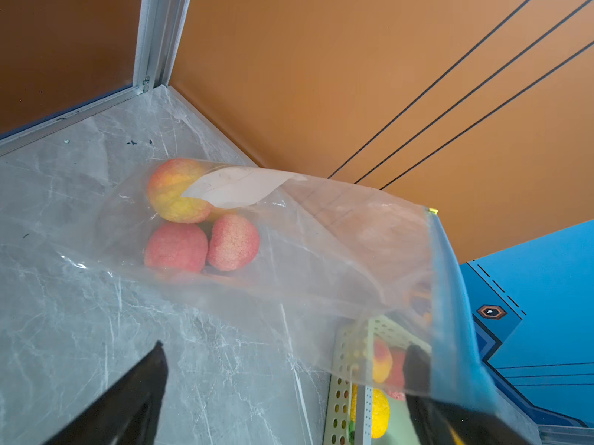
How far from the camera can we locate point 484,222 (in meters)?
0.405

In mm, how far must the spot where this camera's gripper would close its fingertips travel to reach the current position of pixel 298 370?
277

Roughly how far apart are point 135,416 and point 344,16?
383 mm

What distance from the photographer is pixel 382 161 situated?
40.0cm

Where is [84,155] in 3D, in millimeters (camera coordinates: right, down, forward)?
(-256, -75, 290)

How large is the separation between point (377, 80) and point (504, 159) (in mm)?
196

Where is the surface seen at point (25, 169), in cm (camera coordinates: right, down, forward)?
(-28.6, -5.2, 25.1)

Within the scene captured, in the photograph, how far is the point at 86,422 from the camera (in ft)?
0.201

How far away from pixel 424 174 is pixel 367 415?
1.022 feet

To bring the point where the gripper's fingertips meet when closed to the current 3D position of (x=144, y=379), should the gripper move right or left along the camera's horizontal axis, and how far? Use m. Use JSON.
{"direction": "left", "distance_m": 0.045}

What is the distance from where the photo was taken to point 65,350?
216 millimetres

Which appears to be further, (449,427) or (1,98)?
(1,98)

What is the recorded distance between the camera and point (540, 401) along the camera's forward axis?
632 millimetres

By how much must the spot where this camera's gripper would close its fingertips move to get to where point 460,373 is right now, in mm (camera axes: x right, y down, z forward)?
(54, -5, -16)

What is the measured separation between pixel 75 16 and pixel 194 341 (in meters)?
0.366

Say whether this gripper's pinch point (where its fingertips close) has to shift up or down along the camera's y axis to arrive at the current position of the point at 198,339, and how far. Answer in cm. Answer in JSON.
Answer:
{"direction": "down", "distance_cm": 7.6}

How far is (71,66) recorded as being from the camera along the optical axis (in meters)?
0.300

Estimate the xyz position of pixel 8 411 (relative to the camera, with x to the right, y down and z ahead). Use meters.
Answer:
(-0.222, 0.137, 0.186)

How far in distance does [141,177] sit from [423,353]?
0.353 meters

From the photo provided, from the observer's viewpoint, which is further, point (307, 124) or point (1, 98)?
point (307, 124)

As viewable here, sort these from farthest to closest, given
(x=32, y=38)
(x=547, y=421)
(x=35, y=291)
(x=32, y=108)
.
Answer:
(x=547, y=421)
(x=32, y=108)
(x=32, y=38)
(x=35, y=291)

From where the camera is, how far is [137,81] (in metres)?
0.404

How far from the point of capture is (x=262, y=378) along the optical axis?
307 millimetres

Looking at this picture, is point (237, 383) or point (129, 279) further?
point (237, 383)

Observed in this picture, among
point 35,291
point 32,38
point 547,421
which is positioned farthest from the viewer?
point 547,421

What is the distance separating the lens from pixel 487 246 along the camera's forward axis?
0.429 m

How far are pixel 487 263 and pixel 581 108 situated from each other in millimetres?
248
